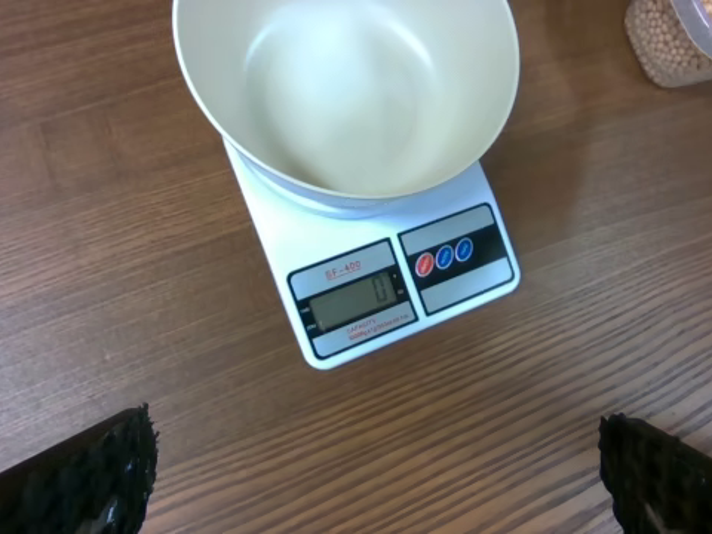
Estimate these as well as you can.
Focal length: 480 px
distance camera the bowl at (344,89)
Answer in centimetres. That's 29.2cm.
More than 60cm between the camera and the spot at pixel (24,206)? (Y/N) N
How far from the camera would you say the spot at pixel (178,209) is, in centimetres? 30.6cm.
How far off is the spot at pixel (135,196) from whoever took this picture, in centimetres? 30.3cm or so.
Compute the depth of the spot at pixel (387,368) in camera coordinates. Answer in centimetres. It's roughly 30.7cm from the lens.
I need to know if the spot at pixel (611,297) is closer than 20cm to the camera. (Y/N) N
Now find how far the bowl at (344,89) is from the spot at pixel (611,297). Answer in centimetres. That's roughly 23.7cm.
